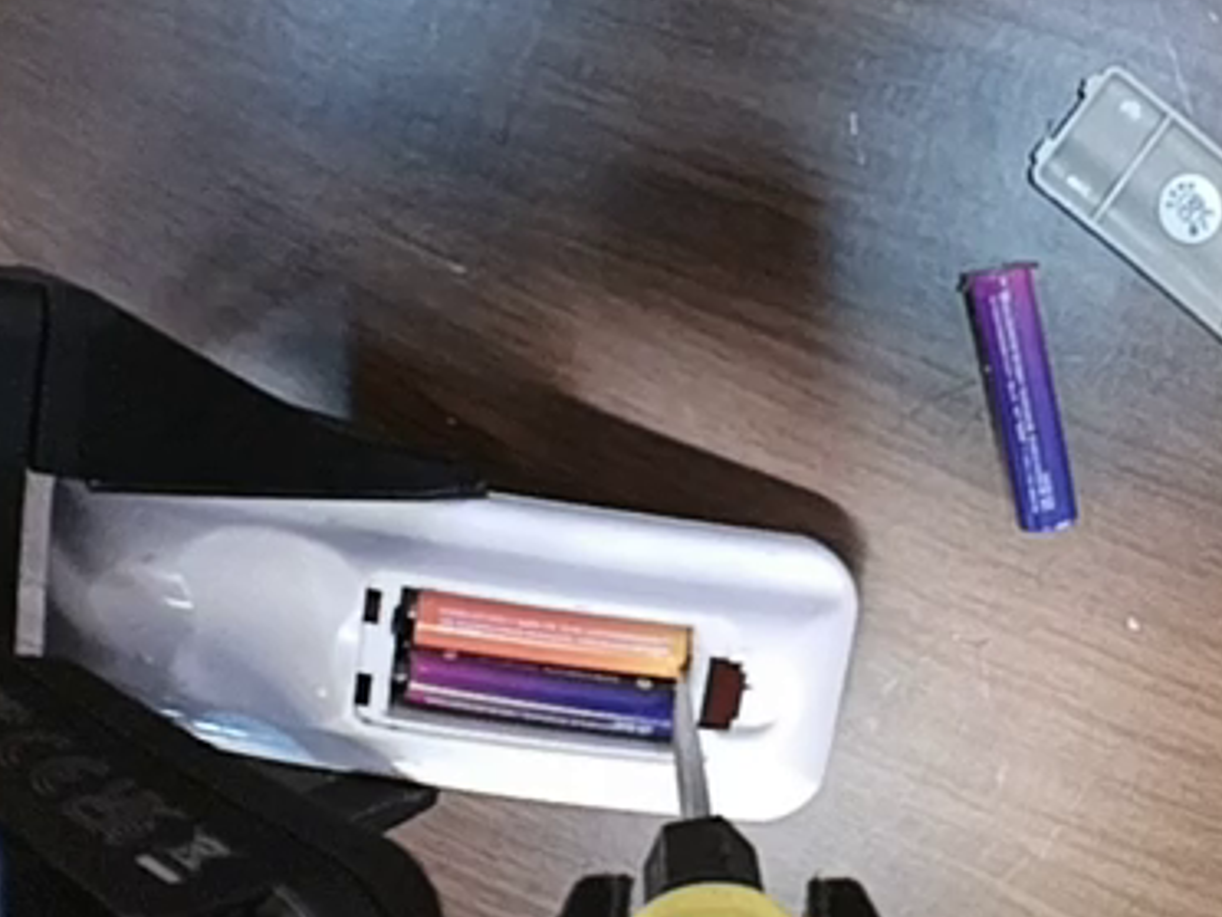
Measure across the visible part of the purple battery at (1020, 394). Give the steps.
Physical size ≈ 4.2 cm
Edges: (997, 271), (1046, 530)
Size in the image = √((1046 − 997)² + (530 − 271)²) = 264 px
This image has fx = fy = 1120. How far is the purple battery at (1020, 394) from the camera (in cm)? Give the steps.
Depth = focal length × physical size ÷ size in the image = 1120 × 4.2 ÷ 264 = 17.8 cm
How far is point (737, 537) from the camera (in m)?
0.176
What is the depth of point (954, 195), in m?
0.179
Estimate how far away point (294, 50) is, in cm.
19.6
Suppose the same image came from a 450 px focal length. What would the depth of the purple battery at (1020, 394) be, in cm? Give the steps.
Depth = focal length × physical size ÷ size in the image = 450 × 4.2 ÷ 264 = 7.2 cm
